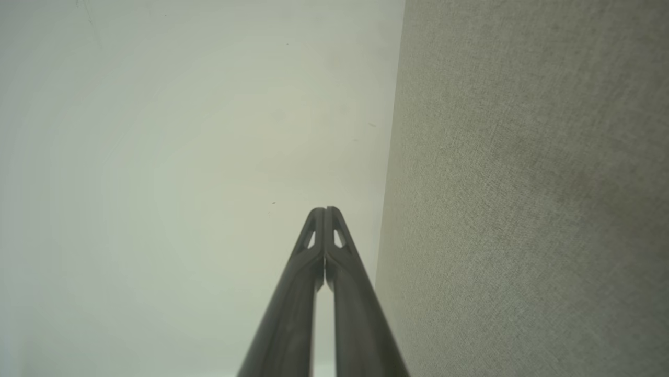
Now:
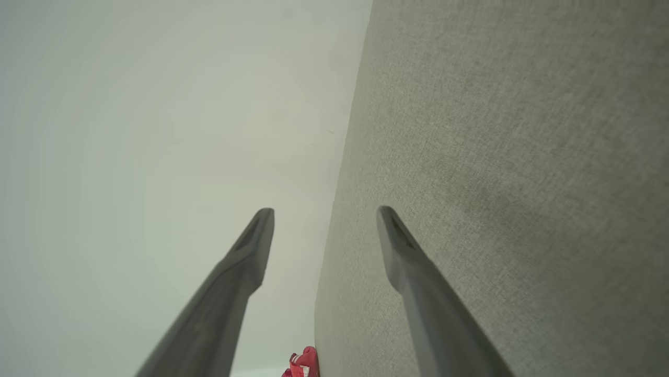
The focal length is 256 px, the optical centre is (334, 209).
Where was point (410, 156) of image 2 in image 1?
[476, 143]
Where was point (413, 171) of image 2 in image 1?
[483, 159]
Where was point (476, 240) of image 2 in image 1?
[575, 233]
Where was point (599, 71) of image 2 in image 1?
out of view
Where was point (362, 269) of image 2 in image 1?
[428, 268]
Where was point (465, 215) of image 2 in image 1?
[558, 205]
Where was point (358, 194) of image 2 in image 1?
[415, 188]
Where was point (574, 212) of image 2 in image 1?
out of view
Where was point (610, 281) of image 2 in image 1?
out of view
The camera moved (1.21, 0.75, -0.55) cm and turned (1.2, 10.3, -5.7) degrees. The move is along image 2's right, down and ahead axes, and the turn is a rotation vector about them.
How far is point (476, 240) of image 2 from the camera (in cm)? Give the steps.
Same point in image 1: (575, 233)
Lens distortion: too large to triangulate
Depth ~ 14.7 cm
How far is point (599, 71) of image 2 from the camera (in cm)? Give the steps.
Same point in image 1: out of view, so can't triangulate
Depth ~ 8.9 cm
